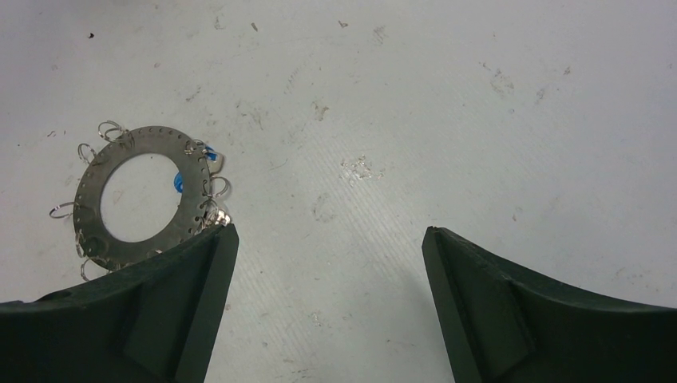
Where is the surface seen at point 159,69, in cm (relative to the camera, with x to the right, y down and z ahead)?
(-18.4, -12.7, 35.8)

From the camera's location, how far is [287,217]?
0.295 m

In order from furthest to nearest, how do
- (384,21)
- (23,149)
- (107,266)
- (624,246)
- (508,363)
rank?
(23,149)
(384,21)
(107,266)
(624,246)
(508,363)

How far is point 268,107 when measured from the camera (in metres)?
0.326

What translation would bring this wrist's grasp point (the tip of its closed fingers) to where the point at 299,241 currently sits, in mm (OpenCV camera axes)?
(-27, 24, 139)

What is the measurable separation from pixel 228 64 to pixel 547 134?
30.0 centimetres

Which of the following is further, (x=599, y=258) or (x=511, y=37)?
(x=511, y=37)

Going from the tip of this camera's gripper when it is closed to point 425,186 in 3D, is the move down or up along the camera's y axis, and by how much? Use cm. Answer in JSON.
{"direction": "up", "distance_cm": 2.2}

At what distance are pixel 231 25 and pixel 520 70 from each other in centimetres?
28.4

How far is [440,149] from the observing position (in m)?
0.292

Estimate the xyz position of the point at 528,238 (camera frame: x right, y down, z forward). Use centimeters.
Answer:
(14.7, 3.6, 26.4)

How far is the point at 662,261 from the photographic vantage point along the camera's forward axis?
0.810 ft

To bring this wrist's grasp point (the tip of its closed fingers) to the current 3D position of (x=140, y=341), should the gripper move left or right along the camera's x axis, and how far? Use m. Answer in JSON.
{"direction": "left", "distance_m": 0.041}

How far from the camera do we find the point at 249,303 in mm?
280

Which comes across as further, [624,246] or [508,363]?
[624,246]

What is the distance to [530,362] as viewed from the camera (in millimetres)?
70

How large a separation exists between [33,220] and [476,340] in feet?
1.331

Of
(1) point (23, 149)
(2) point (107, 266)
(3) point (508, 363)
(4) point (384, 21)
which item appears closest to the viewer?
(3) point (508, 363)

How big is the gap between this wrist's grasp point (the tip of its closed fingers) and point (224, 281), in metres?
0.046

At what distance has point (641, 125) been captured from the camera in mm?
274

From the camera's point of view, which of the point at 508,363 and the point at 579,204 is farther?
the point at 579,204

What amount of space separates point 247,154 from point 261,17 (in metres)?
0.153

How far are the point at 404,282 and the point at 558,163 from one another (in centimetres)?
15.6

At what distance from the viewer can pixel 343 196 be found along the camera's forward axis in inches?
11.52

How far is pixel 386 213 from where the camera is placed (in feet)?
0.931

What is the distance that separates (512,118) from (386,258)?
0.523 ft

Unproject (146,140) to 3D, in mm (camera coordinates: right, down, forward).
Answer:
(-184, -49, 334)
